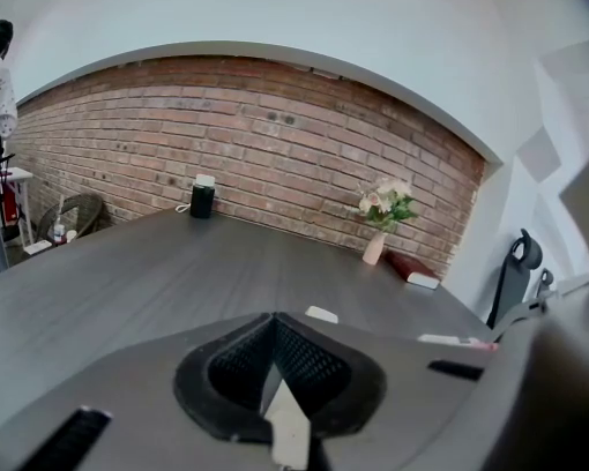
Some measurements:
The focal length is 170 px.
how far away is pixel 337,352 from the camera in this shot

Approx. 2.6 in.

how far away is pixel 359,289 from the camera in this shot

Approx. 17.8 in.

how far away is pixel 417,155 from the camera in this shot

Approx. 26.0 in.

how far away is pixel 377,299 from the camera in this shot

Approx. 16.7 in.

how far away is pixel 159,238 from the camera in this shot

Approx. 14.4 in.

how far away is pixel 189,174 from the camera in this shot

Approx. 25.3 in.

